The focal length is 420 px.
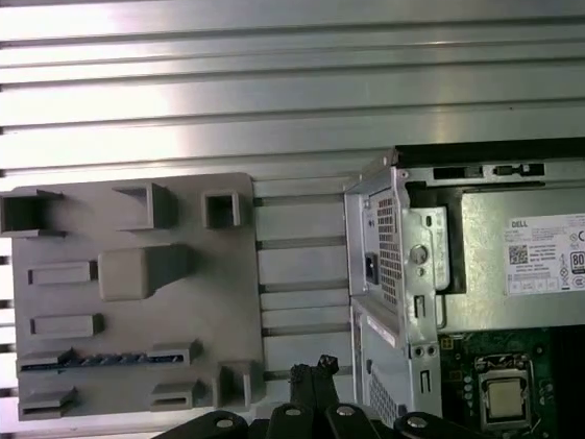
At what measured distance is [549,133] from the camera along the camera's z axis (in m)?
0.388

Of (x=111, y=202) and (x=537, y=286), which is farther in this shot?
(x=111, y=202)

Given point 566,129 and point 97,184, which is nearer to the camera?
point 97,184

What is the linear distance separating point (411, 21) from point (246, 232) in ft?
0.820

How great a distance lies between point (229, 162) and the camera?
1.240 ft

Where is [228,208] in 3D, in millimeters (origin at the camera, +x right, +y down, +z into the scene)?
(-55, -10, 360)

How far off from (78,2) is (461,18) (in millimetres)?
359

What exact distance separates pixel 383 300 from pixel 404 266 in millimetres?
108

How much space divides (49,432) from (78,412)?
36 mm

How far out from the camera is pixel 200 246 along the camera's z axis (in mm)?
368

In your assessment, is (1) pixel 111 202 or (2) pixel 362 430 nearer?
(2) pixel 362 430

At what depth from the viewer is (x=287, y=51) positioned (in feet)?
1.255

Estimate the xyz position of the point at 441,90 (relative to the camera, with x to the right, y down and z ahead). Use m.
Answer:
(0.139, -0.121, 0.386)

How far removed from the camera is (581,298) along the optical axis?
0.229 m

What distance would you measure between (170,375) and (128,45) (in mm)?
303

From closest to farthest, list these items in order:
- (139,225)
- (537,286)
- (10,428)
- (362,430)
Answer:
(362,430) < (537,286) < (139,225) < (10,428)

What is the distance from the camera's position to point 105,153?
373mm

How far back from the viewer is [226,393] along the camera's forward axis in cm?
33.8

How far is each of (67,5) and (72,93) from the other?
3.26 inches

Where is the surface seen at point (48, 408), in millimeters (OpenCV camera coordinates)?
(-205, 159, 340)

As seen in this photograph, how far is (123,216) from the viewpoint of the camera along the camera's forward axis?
36.5 centimetres

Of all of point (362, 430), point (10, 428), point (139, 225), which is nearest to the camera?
point (362, 430)

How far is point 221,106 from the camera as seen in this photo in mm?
379
